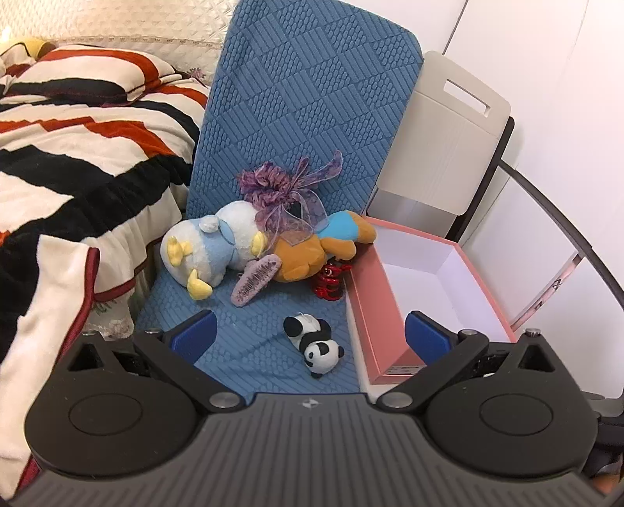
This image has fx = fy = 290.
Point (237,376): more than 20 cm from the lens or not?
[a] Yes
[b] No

a

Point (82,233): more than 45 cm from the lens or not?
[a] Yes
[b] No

b

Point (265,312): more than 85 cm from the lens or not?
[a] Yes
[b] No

b

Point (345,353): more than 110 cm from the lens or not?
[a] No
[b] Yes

a

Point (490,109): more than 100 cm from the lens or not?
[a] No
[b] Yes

a

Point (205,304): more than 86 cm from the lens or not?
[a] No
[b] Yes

a

